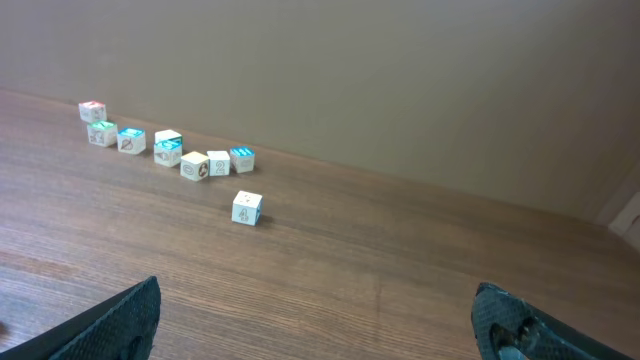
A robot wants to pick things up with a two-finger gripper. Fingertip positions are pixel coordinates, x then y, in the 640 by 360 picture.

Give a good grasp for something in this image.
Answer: [[226, 209], [267, 218]]

